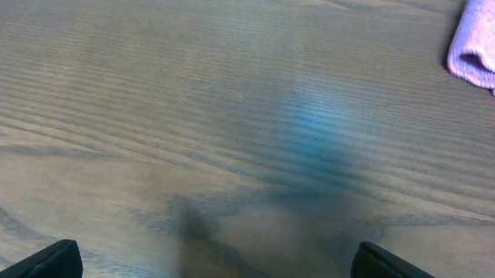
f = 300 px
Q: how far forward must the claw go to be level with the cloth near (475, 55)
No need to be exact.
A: 16 cm
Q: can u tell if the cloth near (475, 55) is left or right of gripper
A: right
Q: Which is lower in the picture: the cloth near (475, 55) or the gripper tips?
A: the gripper tips
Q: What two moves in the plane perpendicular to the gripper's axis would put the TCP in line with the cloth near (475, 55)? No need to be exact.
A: 20 cm to the right, 4 cm up
